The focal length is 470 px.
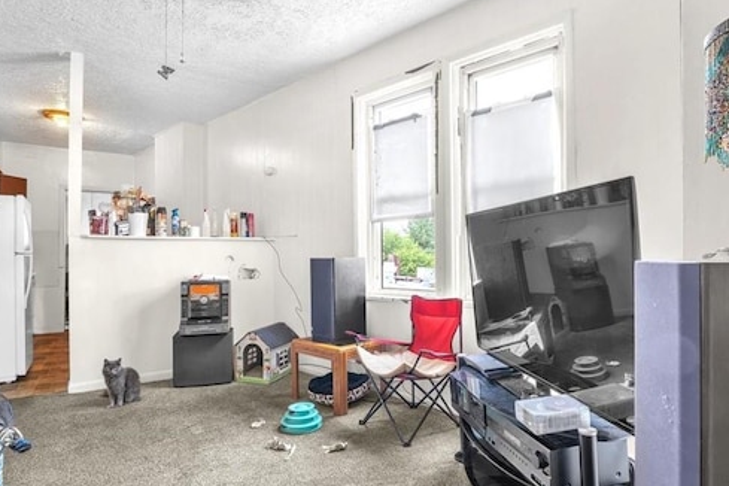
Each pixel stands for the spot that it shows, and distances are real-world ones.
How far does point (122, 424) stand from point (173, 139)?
415 cm

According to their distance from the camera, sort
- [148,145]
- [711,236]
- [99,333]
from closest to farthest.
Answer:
1. [711,236]
2. [99,333]
3. [148,145]

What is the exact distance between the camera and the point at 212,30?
3.51 metres

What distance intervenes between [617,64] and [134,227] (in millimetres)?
3848

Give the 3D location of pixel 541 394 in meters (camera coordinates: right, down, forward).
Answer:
(0.75, 0.63, 1.89)

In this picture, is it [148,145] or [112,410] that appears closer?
[112,410]

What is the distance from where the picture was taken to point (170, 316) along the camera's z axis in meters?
4.35

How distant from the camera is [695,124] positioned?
1.33 meters

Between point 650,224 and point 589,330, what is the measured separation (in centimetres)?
100

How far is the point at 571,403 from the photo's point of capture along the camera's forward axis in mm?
1584

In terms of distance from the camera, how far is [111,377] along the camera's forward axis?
3435mm

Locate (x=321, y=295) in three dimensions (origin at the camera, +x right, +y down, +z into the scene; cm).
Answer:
(-31, 39, 346)

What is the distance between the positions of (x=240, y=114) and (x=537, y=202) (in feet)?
14.5

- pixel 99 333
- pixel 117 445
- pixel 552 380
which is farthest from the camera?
pixel 99 333

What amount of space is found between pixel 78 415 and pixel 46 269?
14.2 feet

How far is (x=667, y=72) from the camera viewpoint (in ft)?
6.79

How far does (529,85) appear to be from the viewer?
281 centimetres

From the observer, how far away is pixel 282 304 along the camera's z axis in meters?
4.78

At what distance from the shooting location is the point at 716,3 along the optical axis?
1.29 metres

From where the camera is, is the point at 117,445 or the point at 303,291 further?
the point at 303,291

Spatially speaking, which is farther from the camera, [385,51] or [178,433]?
[385,51]

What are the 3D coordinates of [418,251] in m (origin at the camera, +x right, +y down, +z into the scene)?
(0.41, 0.06, 3.51)

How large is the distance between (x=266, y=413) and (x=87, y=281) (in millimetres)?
1960
